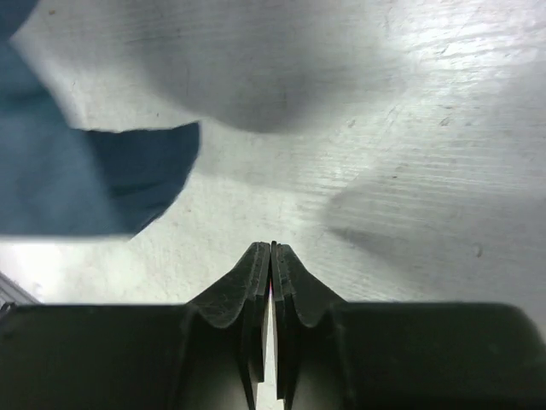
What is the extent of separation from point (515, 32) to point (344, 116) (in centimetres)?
6.4

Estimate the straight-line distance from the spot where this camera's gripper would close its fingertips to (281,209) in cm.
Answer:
3.6

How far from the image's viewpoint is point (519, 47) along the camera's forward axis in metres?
0.107

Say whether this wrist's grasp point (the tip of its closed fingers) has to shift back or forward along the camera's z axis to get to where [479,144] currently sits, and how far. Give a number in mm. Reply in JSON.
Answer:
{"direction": "back", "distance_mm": 28}

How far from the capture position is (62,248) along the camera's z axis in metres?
0.363

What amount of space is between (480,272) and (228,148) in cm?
13.5

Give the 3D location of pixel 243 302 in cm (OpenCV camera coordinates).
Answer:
(-0.8, 2.3, 8.2)

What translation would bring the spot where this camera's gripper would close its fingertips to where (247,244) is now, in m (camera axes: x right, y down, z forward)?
(-0.014, 0.003, 0.053)

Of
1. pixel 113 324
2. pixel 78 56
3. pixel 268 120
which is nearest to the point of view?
pixel 113 324

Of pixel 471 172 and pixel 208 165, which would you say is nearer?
pixel 471 172

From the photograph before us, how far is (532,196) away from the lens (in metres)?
0.117

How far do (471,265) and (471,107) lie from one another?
0.062m

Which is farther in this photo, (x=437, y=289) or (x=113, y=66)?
(x=113, y=66)

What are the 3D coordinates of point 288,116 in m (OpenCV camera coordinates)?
(0.006, -0.044, 0.161)

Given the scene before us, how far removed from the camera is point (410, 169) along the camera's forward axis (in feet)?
0.451

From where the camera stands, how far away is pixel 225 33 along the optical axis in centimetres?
16.6

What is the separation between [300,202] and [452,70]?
8.7 cm

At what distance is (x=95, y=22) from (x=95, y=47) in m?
0.016

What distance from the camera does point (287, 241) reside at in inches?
7.24

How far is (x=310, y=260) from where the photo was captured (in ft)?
0.591

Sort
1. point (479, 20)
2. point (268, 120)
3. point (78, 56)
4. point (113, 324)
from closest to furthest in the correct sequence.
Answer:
point (113, 324), point (479, 20), point (268, 120), point (78, 56)

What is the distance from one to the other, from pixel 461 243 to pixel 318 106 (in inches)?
3.31

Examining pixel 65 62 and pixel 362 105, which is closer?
pixel 362 105

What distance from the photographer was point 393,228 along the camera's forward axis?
149mm

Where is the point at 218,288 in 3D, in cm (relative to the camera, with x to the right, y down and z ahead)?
(-1.5, 2.2, 9.0)

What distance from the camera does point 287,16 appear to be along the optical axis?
146mm

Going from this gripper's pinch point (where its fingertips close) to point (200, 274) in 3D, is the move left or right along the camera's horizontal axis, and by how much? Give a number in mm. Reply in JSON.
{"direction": "left", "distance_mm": 50}
